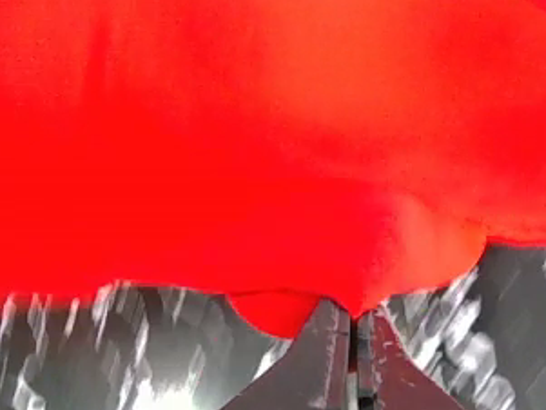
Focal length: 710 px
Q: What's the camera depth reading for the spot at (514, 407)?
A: 562 mm
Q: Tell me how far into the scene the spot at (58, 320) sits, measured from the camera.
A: 481 mm
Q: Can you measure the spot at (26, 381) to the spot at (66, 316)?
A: 47 mm
